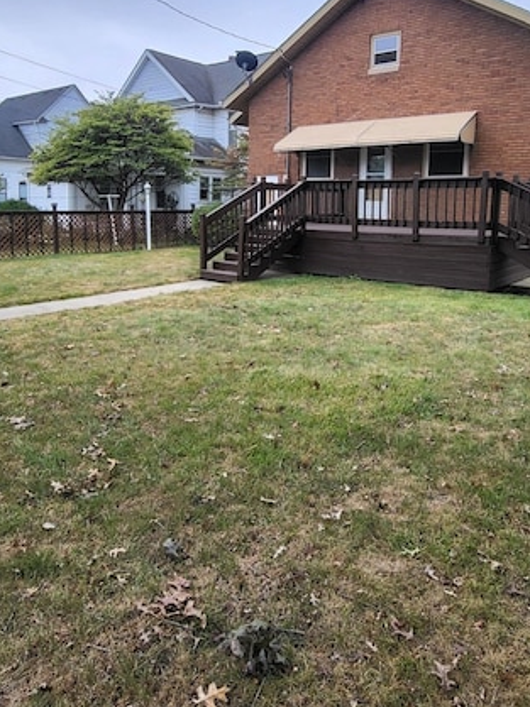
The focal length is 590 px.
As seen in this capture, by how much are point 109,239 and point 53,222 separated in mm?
2104

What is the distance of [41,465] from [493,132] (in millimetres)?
12143

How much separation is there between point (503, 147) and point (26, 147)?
2840 centimetres

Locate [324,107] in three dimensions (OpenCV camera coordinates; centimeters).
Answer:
(159, -670, 1501)

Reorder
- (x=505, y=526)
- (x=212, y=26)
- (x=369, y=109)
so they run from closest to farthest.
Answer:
(x=505, y=526)
(x=369, y=109)
(x=212, y=26)

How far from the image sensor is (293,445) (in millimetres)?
4263

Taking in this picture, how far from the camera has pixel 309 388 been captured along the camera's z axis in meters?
5.29

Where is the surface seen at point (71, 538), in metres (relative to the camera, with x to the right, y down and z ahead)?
(-1.01, 0.93, 3.28)

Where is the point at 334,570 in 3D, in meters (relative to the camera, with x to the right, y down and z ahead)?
(0.34, 1.02, 3.05)

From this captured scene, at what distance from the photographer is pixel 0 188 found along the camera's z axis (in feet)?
93.6

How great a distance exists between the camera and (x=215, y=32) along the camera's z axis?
20.1 m

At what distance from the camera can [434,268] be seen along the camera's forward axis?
36.4ft

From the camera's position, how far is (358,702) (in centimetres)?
236

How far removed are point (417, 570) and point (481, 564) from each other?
1.12ft

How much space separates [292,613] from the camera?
2.80 metres

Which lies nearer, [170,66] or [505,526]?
[505,526]

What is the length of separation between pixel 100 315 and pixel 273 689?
21.7 ft

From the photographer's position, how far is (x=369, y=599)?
287 centimetres

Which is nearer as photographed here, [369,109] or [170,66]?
[369,109]

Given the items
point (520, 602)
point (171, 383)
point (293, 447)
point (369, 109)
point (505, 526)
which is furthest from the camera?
point (369, 109)

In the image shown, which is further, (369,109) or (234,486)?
(369,109)

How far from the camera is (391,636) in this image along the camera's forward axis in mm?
2658

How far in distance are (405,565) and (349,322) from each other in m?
5.01
